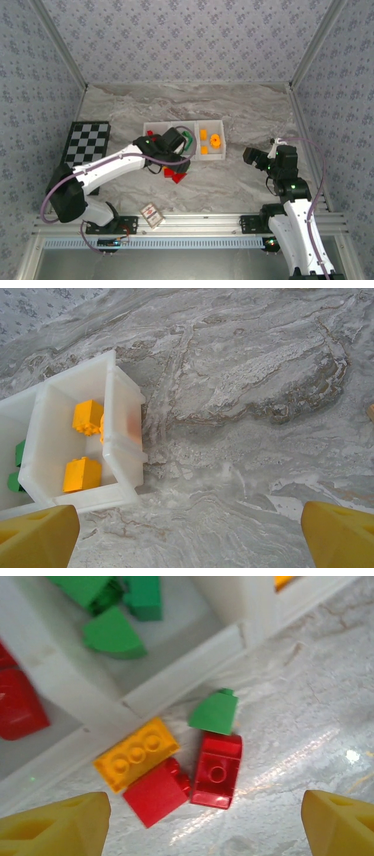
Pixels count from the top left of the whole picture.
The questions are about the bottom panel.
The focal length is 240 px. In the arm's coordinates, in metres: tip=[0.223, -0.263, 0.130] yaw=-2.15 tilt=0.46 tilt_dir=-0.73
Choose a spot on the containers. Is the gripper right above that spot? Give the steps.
Containers: pixel (185, 673)
Spot straight below the gripper: (194, 756)
Error right in the image ≈ -0.007 m
Error up in the image ≈ 0.064 m
Image right, in the arm's axes = (cos(yaw), sin(yaw)) = (cos(-2.15), sin(-2.15)) = (-0.547, -0.837)
Image up, in the arm's axes = (-sin(yaw), cos(yaw)) = (0.837, -0.547)
Move = error right × image right + error up × image up = -0.007 × (-0.547, -0.837) + 0.064 × (0.837, -0.547) = (0.057, -0.029) m
Target = tip + move = (0.223, -0.263) + (0.057, -0.029) = (0.280, -0.292) m
Length of the move = √(0.057² + (-0.029)²) = 0.064 m
Lined up (within 0.02 m)? 0.064 ≥ 0.02, so no
